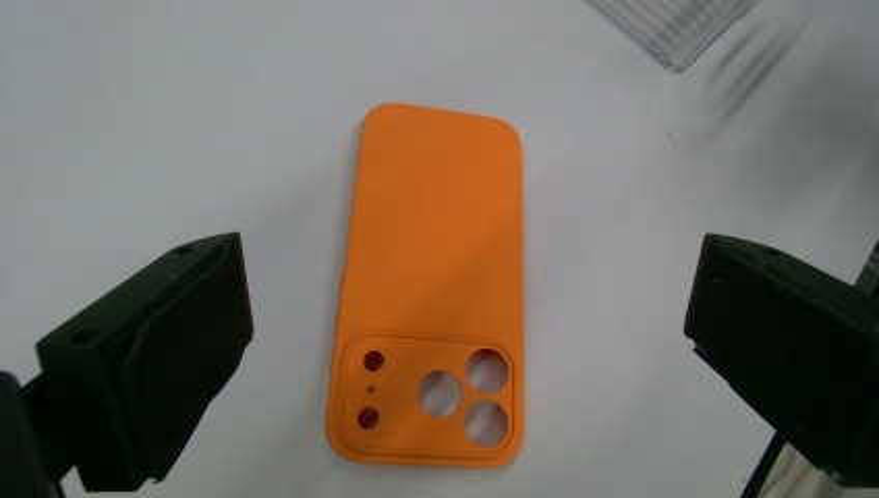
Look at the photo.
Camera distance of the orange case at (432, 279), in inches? 7.3 inches.
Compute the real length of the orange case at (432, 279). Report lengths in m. 0.151 meters.
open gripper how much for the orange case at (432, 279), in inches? 2.9 inches.
